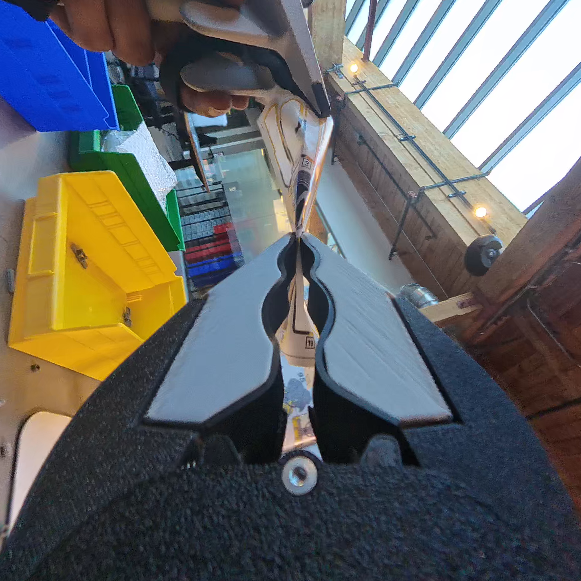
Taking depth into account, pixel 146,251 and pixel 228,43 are 42.6 cm apart.
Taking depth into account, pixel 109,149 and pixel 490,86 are 513.2 cm apart.
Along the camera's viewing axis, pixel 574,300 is 260.6 cm out.
